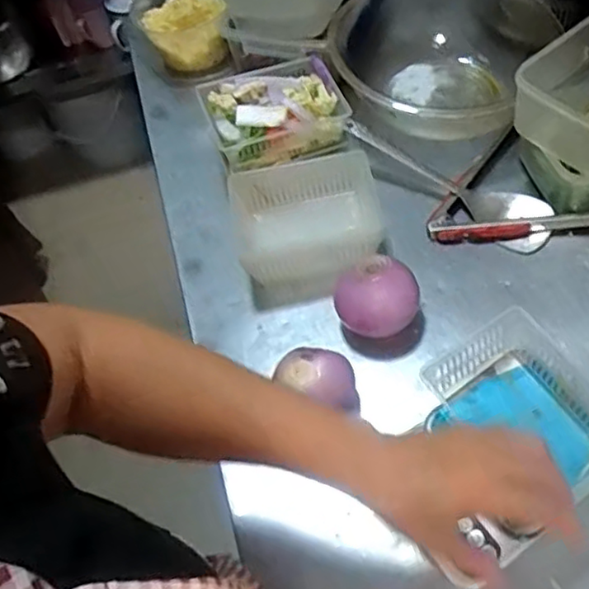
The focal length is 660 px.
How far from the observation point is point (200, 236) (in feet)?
2.789

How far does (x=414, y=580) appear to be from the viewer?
0.561 m

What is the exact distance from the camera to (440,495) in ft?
1.351

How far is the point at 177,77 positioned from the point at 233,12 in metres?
0.151

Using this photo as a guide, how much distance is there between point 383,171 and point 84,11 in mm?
1430

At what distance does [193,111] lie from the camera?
3.250 ft

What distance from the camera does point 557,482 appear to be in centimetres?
41.7

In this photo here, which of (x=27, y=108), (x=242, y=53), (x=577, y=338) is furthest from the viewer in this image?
(x=27, y=108)

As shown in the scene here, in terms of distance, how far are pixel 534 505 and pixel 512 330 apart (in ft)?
0.679

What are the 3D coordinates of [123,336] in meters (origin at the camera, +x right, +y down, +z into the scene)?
(-0.109, 0.026, 0.446)

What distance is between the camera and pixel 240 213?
80.0 cm

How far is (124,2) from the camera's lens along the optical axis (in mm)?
1654

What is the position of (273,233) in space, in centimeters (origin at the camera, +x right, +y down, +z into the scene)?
(-2.4, -7.5, 79.5)

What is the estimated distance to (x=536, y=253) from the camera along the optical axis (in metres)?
0.711

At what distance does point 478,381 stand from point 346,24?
0.511 meters

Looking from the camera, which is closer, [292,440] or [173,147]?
[292,440]

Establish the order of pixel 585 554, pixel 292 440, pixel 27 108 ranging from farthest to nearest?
pixel 27 108 > pixel 585 554 > pixel 292 440

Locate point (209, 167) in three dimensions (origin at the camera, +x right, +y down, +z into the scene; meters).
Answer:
(-0.108, -0.164, 0.853)

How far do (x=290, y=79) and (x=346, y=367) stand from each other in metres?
0.376

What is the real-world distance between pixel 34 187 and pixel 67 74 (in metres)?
0.559

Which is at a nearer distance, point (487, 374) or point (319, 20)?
point (487, 374)

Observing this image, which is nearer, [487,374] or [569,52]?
[487,374]

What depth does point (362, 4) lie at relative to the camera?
2.824 ft
